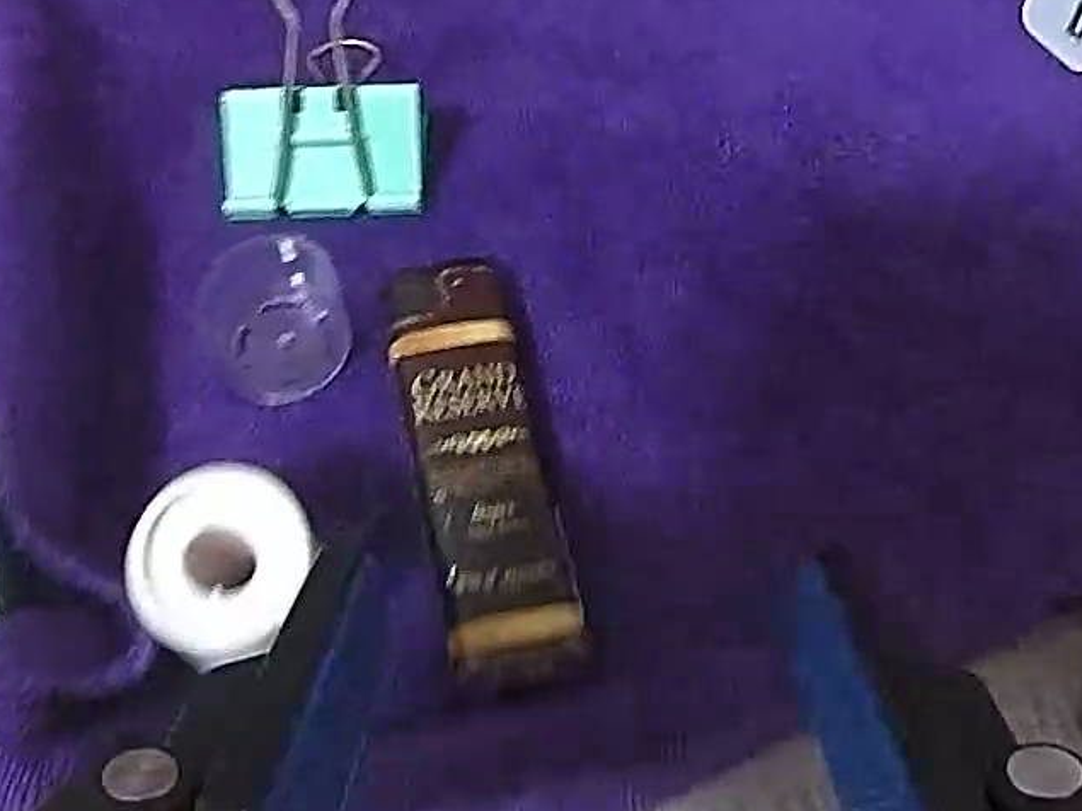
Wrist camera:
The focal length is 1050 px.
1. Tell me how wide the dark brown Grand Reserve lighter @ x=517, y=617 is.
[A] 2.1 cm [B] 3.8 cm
A
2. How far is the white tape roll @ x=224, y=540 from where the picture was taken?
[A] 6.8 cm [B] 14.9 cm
B
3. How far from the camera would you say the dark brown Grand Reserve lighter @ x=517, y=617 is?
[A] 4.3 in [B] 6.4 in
B
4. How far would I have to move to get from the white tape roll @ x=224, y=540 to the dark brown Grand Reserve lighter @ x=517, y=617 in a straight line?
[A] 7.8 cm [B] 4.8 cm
B
